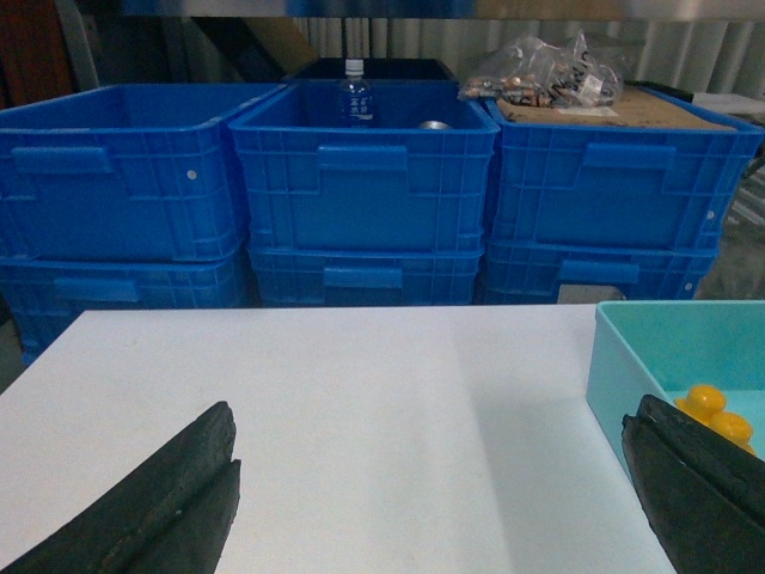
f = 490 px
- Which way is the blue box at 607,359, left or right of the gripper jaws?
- Right
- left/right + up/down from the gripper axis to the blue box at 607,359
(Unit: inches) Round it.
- Right: 7 inches, down: 7 inches
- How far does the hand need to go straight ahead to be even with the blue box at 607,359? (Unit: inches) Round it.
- About 10 inches
